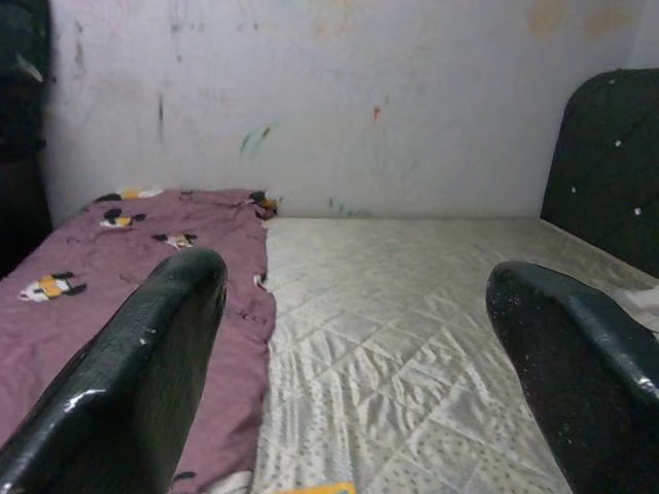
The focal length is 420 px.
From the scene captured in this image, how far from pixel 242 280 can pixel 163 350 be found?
0.952 meters

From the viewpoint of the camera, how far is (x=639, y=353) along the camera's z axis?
0.062 meters

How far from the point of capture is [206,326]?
3.51 inches

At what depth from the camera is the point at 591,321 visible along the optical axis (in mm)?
69

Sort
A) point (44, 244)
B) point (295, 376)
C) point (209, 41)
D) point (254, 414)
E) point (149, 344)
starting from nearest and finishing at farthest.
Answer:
1. point (149, 344)
2. point (254, 414)
3. point (295, 376)
4. point (44, 244)
5. point (209, 41)

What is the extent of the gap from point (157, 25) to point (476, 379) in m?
1.325

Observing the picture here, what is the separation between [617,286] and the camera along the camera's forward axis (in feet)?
3.780

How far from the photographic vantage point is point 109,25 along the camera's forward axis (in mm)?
1261

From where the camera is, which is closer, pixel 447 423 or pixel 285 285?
pixel 447 423

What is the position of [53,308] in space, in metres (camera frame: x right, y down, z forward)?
(-0.582, 0.128, 0.869)

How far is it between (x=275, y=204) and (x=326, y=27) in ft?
2.010

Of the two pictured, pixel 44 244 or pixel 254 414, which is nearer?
pixel 254 414

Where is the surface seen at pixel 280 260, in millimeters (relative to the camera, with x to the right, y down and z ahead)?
(-146, 40, 1180)

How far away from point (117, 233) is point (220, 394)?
758mm

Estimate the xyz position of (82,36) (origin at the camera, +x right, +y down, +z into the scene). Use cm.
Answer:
(-75.4, -63.6, 126.0)

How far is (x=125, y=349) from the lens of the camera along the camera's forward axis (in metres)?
0.062

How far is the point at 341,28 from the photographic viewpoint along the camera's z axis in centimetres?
135.7

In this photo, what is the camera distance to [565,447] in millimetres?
73

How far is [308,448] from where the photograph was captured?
59.5 cm

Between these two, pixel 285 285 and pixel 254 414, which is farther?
pixel 285 285

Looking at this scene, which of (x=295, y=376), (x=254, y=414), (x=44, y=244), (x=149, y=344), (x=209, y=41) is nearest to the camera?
(x=149, y=344)

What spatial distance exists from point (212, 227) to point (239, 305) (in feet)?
1.511

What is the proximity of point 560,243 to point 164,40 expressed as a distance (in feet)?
4.756
